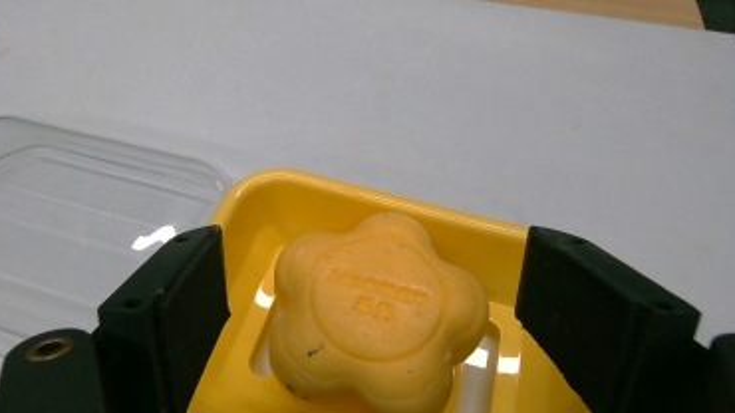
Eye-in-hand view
1. In the image, is the orange flower-shaped soap near (378,316) down or up with respect to the yellow soap dish near (322,203)?
down
2. For grasp planning: is the width of the orange flower-shaped soap near (378,316) more than 100mm? True or false?
False
